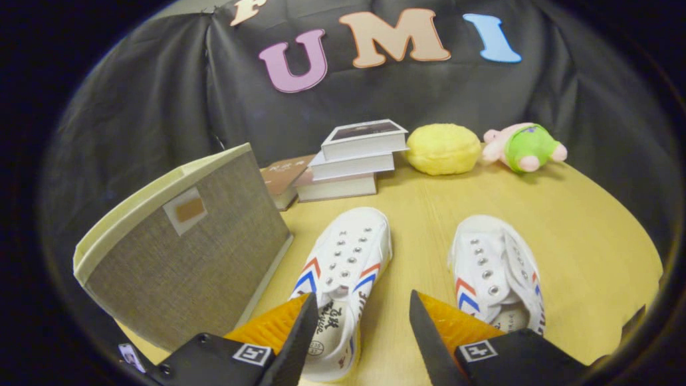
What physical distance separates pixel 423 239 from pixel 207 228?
0.868 ft

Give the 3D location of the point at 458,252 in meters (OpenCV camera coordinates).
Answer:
(0.115, 0.067, 0.189)

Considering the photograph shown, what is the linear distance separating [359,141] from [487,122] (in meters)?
0.624

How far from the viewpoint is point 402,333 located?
156 mm

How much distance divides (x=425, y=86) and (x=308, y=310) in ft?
2.907

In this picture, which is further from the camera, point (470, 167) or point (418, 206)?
point (470, 167)

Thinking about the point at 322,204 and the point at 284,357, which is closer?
the point at 284,357

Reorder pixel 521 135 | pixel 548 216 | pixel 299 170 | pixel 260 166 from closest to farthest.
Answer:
pixel 548 216, pixel 521 135, pixel 299 170, pixel 260 166

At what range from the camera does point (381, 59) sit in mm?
697

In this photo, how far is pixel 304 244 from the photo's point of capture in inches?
13.08

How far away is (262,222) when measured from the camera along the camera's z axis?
0.928ft

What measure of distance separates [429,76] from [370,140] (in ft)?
1.806

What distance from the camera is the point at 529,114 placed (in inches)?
22.86

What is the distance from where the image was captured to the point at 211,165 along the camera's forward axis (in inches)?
8.01

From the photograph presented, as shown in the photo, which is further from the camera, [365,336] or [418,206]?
[418,206]

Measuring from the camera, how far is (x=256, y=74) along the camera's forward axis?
0.806m

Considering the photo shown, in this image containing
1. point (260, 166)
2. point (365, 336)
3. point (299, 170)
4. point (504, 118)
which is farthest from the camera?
point (260, 166)

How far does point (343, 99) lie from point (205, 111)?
2.272 feet

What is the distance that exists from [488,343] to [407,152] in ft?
1.488

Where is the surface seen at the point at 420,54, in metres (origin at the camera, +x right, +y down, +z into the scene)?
(0.272, -0.632, 0.641)

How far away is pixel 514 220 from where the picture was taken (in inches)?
9.95

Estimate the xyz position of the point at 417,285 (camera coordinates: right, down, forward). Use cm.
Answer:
(7.9, 11.4, 20.6)

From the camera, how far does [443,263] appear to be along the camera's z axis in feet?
0.737
